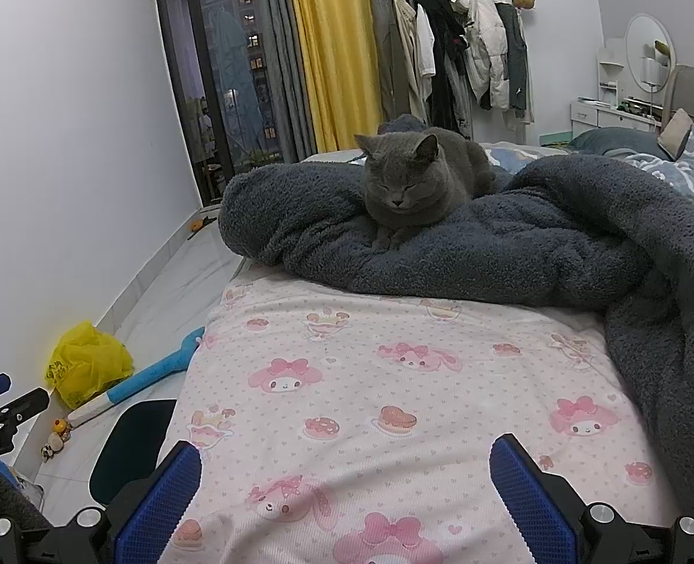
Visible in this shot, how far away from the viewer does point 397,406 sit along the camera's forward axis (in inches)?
11.16

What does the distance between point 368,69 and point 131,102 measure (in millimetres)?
1316

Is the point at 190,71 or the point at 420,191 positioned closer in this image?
the point at 420,191

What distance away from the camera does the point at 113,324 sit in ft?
4.305

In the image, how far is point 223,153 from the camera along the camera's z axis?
2354 millimetres

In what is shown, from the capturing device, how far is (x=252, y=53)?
2087mm

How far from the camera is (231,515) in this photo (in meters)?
0.196

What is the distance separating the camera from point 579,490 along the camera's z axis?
0.619 feet

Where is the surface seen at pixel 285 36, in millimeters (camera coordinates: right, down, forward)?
(-334, -1403, 1668)

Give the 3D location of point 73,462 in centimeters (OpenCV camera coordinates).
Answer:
(-82.2, 49.7, 73.9)

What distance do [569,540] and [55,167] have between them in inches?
63.35

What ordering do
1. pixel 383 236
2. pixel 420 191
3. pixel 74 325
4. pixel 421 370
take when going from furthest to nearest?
pixel 74 325, pixel 383 236, pixel 420 191, pixel 421 370

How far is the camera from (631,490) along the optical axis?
0.175m

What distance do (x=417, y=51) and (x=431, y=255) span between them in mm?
1641

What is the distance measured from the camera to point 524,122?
1811mm

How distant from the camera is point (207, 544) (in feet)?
0.626

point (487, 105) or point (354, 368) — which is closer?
point (354, 368)

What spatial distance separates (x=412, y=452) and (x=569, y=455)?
128 mm

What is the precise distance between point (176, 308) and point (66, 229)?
1.946 feet

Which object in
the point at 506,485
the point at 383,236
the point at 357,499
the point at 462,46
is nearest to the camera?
the point at 506,485

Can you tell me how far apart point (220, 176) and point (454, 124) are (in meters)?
1.654

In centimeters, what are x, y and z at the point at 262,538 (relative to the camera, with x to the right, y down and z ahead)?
(-5.7, 16.7, 19.0)

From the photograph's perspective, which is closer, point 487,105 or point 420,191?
point 420,191
